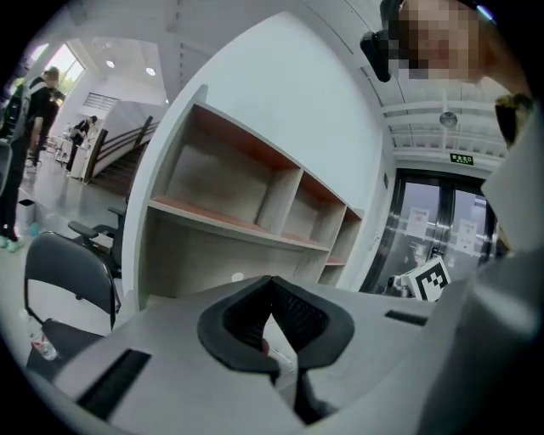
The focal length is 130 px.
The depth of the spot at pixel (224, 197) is 0.381 m.
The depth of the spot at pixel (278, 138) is 0.425 m.
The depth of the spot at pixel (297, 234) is 0.581 m.
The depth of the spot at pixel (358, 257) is 1.290 m.
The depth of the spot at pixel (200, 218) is 0.236 m.
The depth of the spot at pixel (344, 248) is 0.698 m.
